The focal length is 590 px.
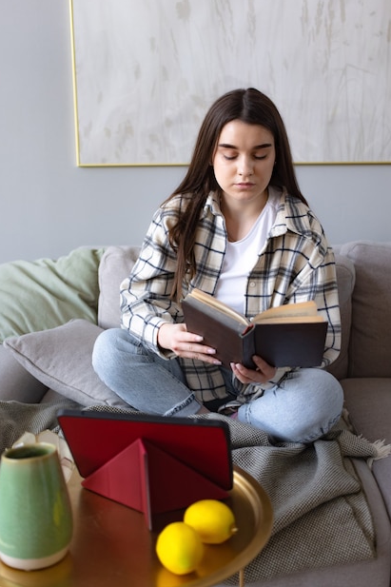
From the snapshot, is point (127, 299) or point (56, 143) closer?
point (127, 299)

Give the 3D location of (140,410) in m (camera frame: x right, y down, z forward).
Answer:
(-0.14, 0.30, 1.53)

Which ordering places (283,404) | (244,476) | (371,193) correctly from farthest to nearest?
(371,193) → (283,404) → (244,476)

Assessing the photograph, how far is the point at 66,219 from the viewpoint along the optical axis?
7.16 ft

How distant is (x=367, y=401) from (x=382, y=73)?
1185 mm

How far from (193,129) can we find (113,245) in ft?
1.67

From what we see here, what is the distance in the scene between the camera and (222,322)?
3.61ft

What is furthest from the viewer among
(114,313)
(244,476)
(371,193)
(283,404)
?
(371,193)

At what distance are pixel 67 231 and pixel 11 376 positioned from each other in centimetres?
74

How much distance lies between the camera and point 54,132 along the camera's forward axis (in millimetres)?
2106

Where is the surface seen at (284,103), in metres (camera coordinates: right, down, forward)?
(0.32, -0.68, 2.09)

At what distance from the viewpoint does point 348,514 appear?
114 centimetres

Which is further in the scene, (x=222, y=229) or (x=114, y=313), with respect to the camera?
(x=114, y=313)

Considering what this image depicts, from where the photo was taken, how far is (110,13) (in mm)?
2004

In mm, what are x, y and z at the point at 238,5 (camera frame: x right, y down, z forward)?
(147, -987, 2009)

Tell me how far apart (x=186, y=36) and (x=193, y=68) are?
0.34 feet

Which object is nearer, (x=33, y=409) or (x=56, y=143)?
(x=33, y=409)

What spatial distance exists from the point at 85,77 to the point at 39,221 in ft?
1.76

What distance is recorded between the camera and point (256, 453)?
1.26 meters

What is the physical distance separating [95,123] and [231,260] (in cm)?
87

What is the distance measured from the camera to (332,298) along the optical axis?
150 centimetres

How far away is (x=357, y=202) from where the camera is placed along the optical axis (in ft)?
7.23

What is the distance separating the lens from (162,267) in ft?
5.05
